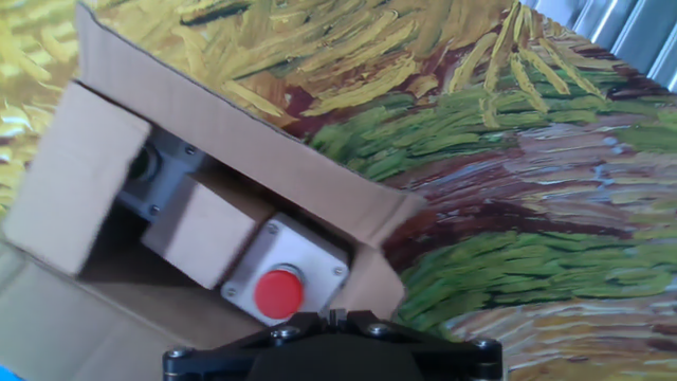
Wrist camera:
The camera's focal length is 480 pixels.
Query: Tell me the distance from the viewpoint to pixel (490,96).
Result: Approximately 41.7 cm.
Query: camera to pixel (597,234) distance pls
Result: Approximately 42.7 cm.
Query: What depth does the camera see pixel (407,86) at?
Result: About 41.7 cm from the camera.
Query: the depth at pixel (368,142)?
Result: The camera is 42.1 cm from pixel (368,142).
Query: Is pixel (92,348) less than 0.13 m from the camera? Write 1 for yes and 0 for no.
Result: 0
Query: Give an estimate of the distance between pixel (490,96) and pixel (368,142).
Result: About 11.3 cm, straight-line.
